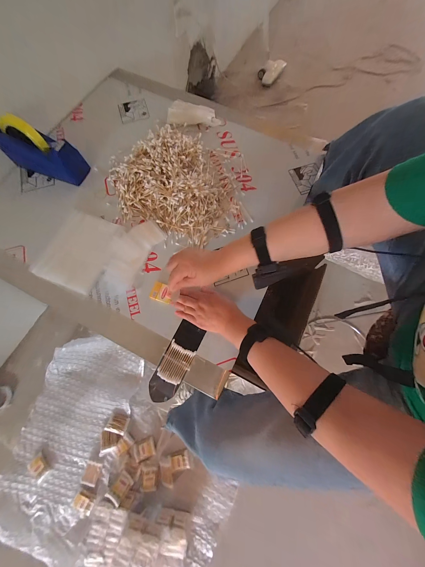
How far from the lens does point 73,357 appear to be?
83.2 centimetres

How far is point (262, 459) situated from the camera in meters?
0.347

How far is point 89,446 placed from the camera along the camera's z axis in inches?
30.22

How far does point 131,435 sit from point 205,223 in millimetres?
816

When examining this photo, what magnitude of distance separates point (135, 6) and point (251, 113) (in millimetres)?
729

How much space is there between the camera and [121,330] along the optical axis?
1.525 ft

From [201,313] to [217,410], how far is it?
0.646 feet

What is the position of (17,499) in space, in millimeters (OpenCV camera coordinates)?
(-669, 740, 713)

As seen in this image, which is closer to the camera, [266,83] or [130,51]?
[130,51]

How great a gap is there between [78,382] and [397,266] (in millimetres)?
1074

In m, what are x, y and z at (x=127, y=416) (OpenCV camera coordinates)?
(-0.328, 0.515, 0.804)

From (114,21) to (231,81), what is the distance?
57.5cm

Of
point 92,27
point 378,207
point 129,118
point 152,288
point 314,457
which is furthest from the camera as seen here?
point 92,27

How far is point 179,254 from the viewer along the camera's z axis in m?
0.402

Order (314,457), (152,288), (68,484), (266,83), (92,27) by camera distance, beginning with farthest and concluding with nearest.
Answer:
(266,83), (92,27), (68,484), (152,288), (314,457)

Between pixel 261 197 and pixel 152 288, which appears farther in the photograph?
pixel 261 197

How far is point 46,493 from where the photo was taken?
2.372 feet

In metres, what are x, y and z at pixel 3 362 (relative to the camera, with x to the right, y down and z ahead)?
(-0.852, 0.323, 0.850)

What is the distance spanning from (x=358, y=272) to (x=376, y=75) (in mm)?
1513

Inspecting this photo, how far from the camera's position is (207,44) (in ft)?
3.345

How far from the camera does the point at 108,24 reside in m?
0.884

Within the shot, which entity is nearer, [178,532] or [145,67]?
[178,532]

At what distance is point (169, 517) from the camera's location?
26.90 inches
